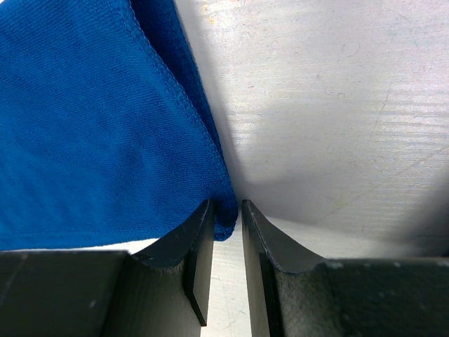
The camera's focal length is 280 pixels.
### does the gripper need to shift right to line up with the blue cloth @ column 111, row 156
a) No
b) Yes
a

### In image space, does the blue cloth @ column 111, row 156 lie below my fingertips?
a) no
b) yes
a

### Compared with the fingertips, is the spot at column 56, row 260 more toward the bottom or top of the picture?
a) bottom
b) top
a

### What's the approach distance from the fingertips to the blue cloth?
29mm.

